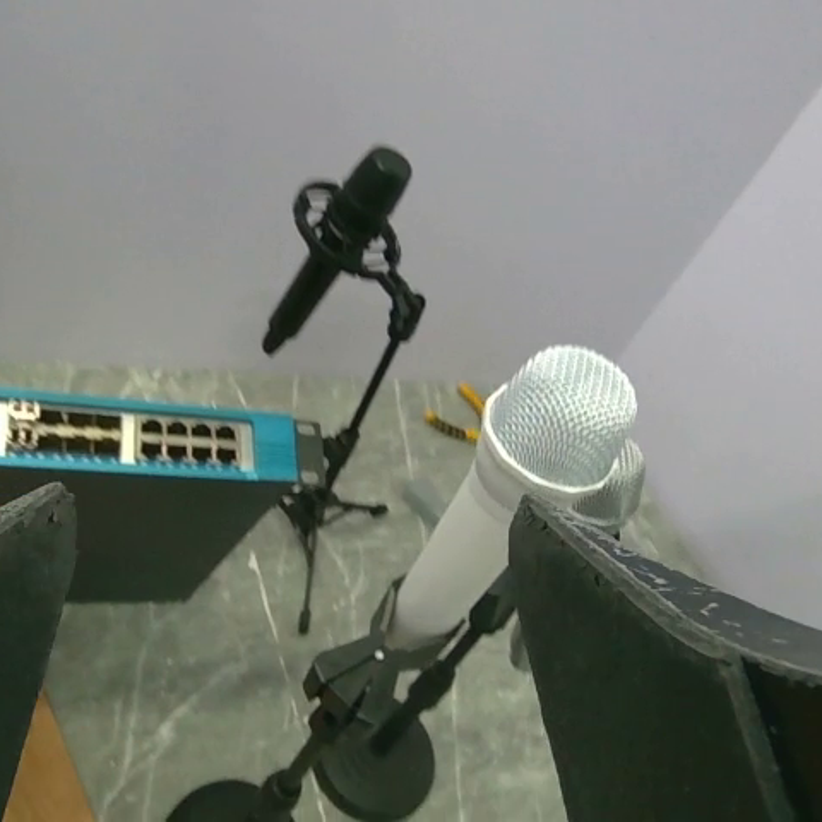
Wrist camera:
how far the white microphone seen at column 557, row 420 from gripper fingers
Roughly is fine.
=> The white microphone seen at column 557, row 420 is 13 cm away.
